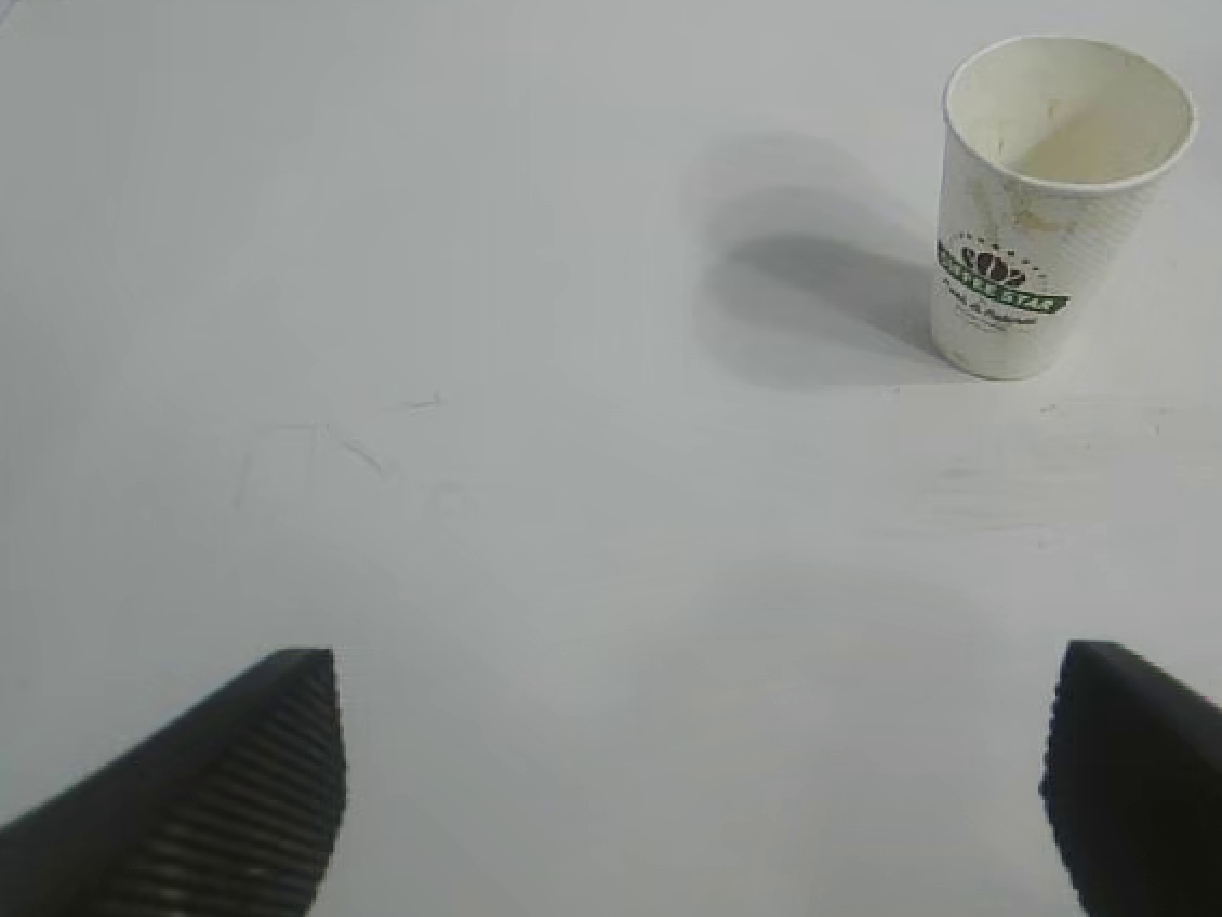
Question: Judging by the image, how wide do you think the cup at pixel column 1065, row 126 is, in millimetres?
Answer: 72 mm or so.

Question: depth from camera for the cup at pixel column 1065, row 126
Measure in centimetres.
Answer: I'd estimate 42.3 cm.

